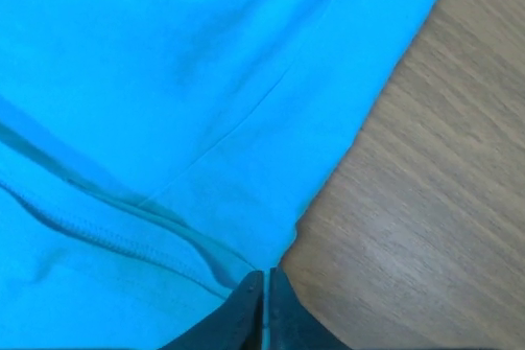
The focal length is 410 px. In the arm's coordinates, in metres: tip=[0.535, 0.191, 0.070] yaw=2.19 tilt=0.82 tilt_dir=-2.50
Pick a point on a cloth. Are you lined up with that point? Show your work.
Cloth: pixel (147, 123)
Going straight down, the gripper lands at: (266, 278)
Error right in the picture ≈ -0.050 m
Error up in the picture ≈ 0.060 m
Picture right, in the arm's axes = (cos(yaw), sin(yaw)) = (cos(2.19), sin(2.19)) = (-0.580, 0.814)
Picture up, in the arm's axes = (-sin(yaw), cos(yaw)) = (-0.814, -0.580)
Move = error right × picture right + error up × picture up = -0.050 × (-0.580, 0.814) + 0.060 × (-0.814, -0.580) = (-0.020, -0.075) m
Goal = tip + move = (0.535, 0.191) + (-0.020, -0.075) = (0.515, 0.116) m
Length of the move = √((-0.020)² + (-0.075)²) = 0.078 m
Lined up (within 0.02 m)? 0.078 ≥ 0.02, so no
